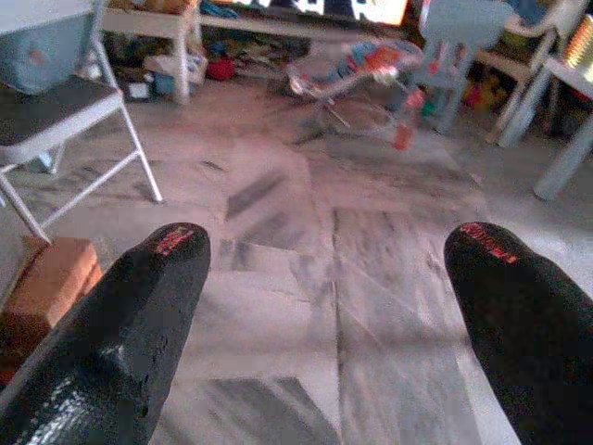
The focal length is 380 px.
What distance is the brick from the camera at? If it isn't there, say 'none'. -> 754 millimetres or so.
